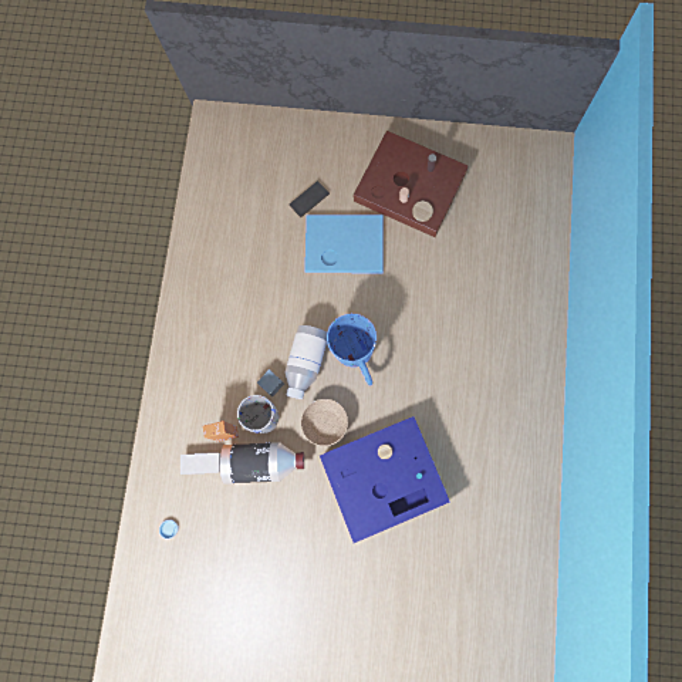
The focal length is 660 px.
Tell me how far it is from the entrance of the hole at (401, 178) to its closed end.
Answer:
1.6 cm
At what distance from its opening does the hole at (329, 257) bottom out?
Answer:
0.8 cm
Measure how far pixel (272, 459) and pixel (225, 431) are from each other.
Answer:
9.3 cm
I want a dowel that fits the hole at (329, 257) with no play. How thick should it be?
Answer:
3.3 cm
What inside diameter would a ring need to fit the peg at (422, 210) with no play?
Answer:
3.8 cm
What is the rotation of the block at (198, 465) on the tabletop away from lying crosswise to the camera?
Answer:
2 deg
